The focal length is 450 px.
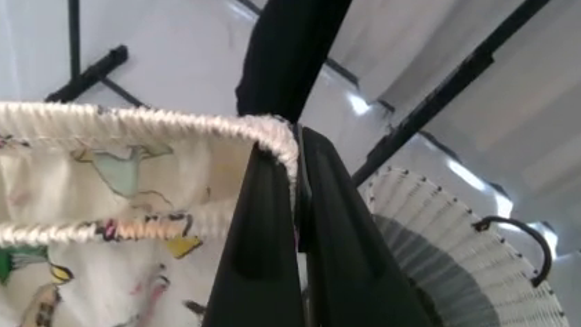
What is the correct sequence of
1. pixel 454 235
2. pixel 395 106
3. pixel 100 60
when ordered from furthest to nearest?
pixel 395 106 > pixel 100 60 > pixel 454 235

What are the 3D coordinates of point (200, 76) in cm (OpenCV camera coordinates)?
(-28.0, -27.0, 136.4)

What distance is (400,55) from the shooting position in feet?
4.47

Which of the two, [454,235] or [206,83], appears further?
[206,83]

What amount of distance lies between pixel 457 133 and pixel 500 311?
2.401ft

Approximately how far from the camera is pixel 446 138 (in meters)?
1.55

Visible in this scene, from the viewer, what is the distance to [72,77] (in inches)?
44.04

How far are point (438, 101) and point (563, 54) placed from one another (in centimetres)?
68.9

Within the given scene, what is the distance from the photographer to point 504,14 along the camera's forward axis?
115.7cm

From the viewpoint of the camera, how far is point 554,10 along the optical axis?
3.600ft

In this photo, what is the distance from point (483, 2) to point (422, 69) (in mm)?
261

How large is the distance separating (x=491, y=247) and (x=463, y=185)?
0.73 meters

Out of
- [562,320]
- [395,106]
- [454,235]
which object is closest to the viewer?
[562,320]

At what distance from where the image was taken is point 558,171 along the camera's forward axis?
54.93 inches

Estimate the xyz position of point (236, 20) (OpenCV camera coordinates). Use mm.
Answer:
(-190, -501, 1541)

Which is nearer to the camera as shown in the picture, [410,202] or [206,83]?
[410,202]

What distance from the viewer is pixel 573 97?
1229mm

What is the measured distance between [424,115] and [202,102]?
772 millimetres

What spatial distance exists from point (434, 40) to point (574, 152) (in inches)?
20.15

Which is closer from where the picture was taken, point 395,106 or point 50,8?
point 50,8

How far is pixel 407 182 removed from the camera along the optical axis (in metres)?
0.88

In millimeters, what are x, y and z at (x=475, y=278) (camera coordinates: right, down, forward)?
(369, 230, 936)

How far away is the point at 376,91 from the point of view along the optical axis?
1484 millimetres
